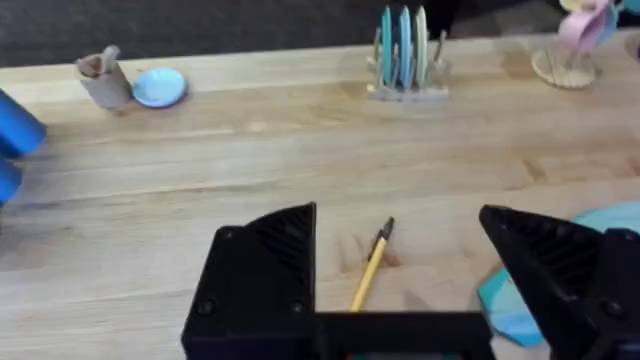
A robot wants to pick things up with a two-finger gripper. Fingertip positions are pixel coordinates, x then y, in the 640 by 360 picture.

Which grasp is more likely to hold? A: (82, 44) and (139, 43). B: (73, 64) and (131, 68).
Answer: B

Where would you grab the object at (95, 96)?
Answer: [[72, 67], [131, 66]]

